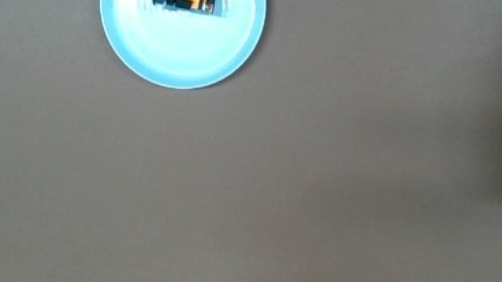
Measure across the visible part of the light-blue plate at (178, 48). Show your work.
True size ≈ 18.5 cm
Edge pixels: (100, 4), (266, 4)
Size in the image = 266 − 100 = 166 px
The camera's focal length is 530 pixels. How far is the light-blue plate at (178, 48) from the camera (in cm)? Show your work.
Distance = focal length × true size ÷ size in the image = 530 × 18.5 ÷ 166 = 59.1 cm
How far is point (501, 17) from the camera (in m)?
0.594
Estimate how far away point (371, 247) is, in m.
0.637
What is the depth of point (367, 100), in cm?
61.2
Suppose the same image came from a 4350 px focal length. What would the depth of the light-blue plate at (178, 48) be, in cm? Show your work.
Distance = focal length × true size ÷ size in the image = 4350 × 18.5 ÷ 166 = 484.8 cm
